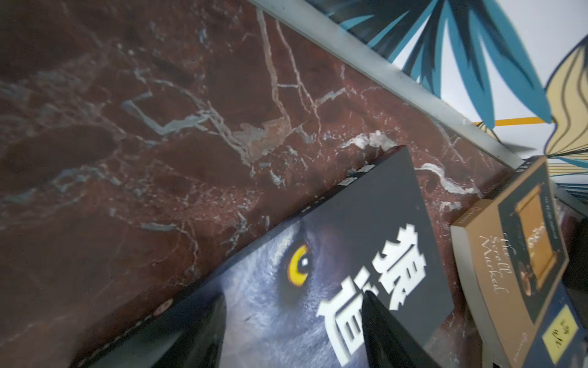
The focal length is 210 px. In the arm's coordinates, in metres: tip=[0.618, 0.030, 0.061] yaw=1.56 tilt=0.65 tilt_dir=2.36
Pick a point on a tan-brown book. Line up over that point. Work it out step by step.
Tan-brown book: pixel (496, 254)
Where the gripper would land: (279, 283)
Offset right in the picture ≈ 0.241 m
Offset up in the picture ≈ -0.021 m, after correcting for the viewing angle (in raw pixels, the point is above the landing spot)
Picture right, in the arm's axes = (cos(yaw), sin(yaw)) = (cos(1.56), sin(1.56)) = (0.011, 1.000)
Picture up, in the arm's axes = (-sin(yaw), cos(yaw)) = (-1.000, 0.011)
Move = offset right × picture right + offset up × picture up = 0.241 × (0.011, 1.000) + (-0.021) × (-1.000, 0.011) = (0.024, 0.241) m
Goal = tip + move = (0.618, 0.030) + (0.024, 0.241) = (0.642, 0.271) m
Distance to move = √(0.024² + 0.241²) = 0.242 m
Lined up before moving (within 0.02 m)? 0.242 ≥ 0.02, so no
